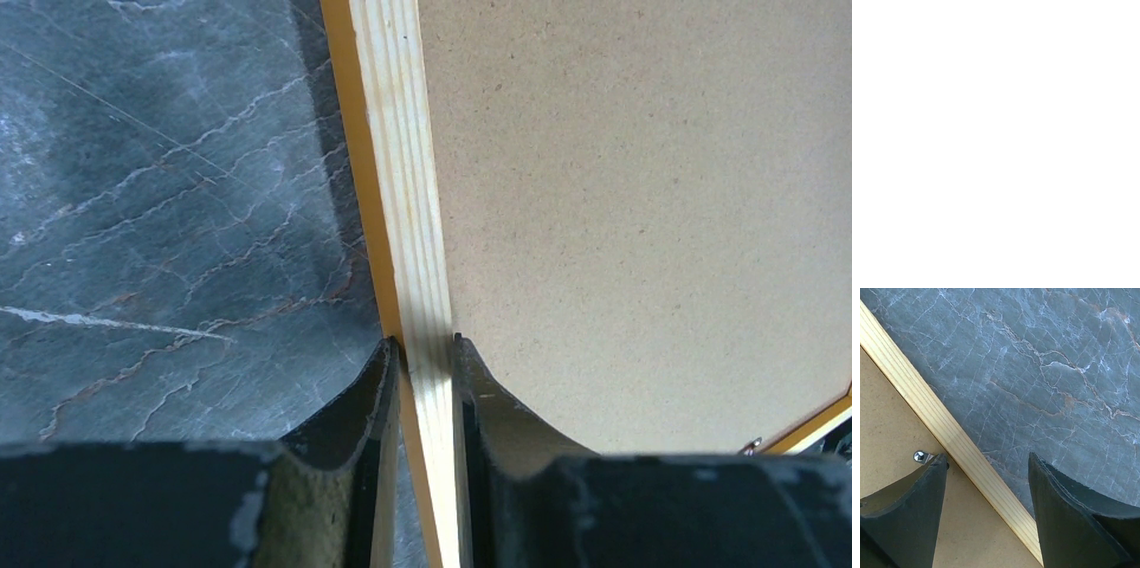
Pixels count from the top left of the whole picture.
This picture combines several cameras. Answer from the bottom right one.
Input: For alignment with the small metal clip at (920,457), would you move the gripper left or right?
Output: The answer is left.
